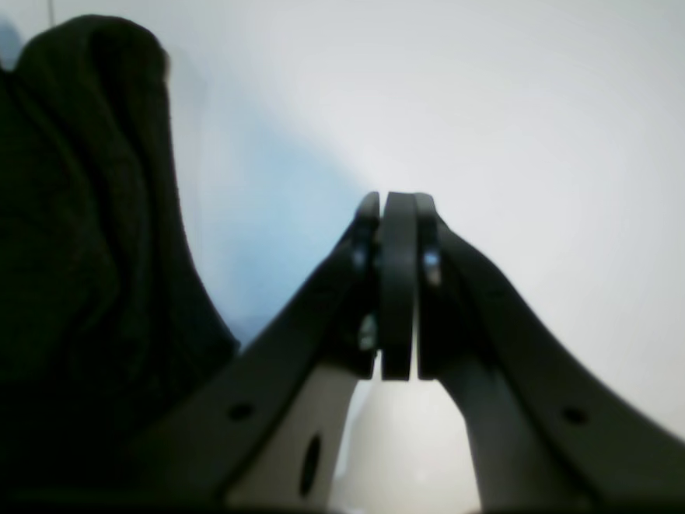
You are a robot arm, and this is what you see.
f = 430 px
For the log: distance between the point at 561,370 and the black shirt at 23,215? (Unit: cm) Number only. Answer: 23.8
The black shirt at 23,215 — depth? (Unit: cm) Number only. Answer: 21.6
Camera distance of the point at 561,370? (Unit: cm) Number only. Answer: 6.1
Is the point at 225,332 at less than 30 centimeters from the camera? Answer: Yes
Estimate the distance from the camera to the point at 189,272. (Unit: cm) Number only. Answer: 21.0
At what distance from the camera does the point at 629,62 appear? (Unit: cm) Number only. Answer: 21.1
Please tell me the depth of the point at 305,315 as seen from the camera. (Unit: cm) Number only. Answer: 7.9
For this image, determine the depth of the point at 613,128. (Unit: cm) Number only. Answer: 20.8
